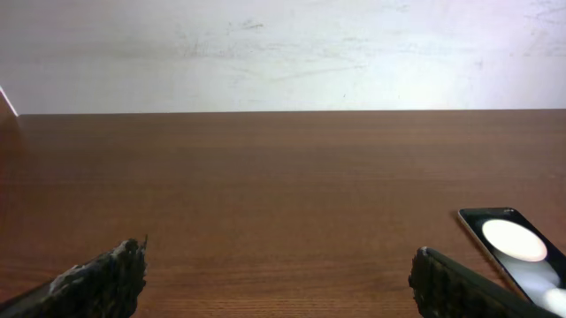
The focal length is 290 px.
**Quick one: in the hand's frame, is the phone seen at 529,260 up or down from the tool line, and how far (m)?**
0.144 down

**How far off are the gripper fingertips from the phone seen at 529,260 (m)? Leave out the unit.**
0.319

